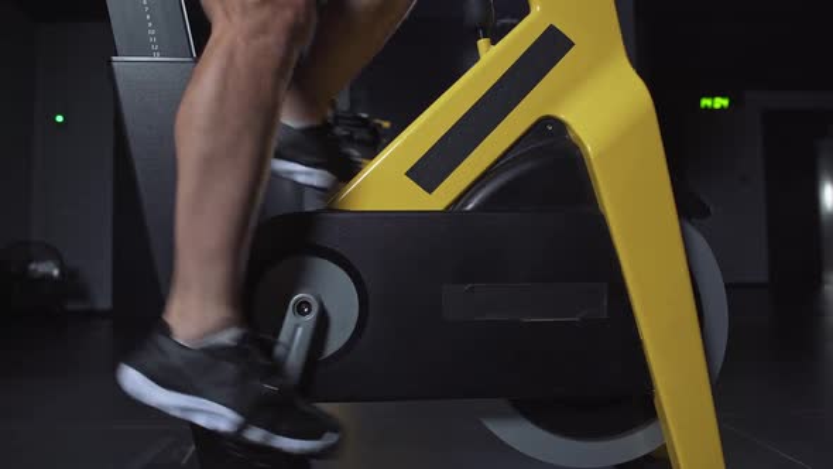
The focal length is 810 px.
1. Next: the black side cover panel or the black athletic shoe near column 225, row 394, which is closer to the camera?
The black athletic shoe
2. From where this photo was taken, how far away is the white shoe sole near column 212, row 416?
100.8 centimetres
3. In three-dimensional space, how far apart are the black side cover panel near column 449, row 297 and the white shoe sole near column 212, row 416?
38.5 centimetres
